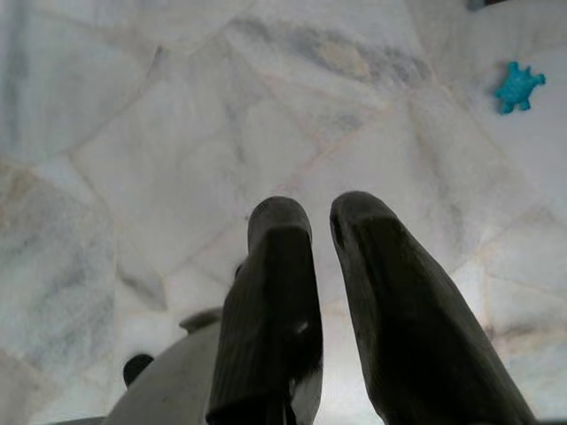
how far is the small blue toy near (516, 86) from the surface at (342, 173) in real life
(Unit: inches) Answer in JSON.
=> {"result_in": 13.1}
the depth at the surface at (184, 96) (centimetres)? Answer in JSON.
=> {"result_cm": 67.0}
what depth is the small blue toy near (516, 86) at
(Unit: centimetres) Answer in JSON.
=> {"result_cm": 61.4}
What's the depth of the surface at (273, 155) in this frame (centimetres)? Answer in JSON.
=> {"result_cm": 65.2}
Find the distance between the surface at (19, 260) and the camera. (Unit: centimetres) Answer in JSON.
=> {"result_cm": 66.9}
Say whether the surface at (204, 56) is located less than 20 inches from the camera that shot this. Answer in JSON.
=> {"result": false}
